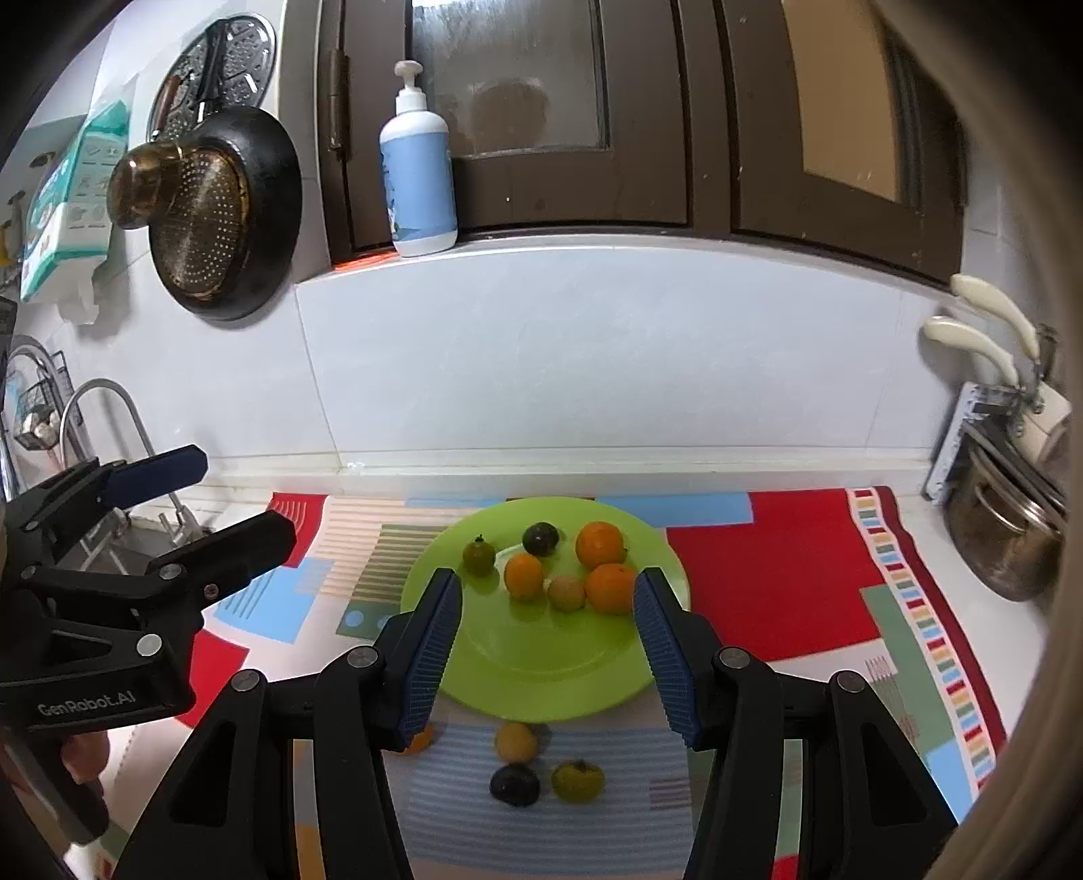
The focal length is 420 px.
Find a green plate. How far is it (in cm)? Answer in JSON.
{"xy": [532, 664], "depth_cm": 26.3}
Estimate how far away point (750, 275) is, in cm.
28.8
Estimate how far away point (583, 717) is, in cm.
23.1
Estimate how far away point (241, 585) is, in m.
0.094
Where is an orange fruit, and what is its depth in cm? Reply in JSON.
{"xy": [610, 585], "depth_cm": 28.3}
